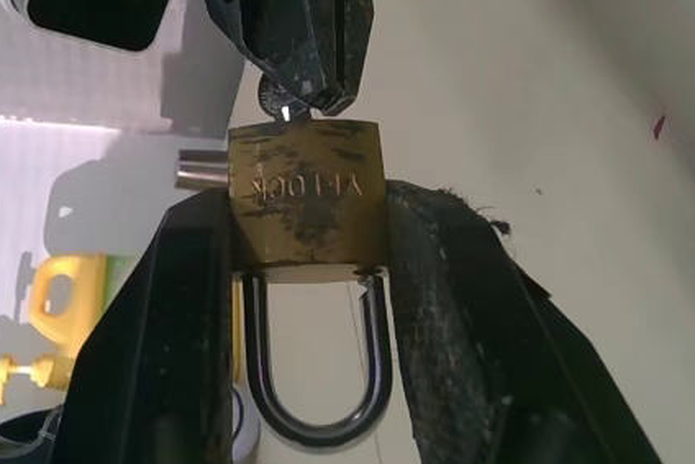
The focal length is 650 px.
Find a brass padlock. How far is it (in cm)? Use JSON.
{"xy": [308, 187], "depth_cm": 9.2}
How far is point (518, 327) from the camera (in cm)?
6.6
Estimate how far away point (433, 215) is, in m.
0.084
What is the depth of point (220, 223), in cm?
8.8
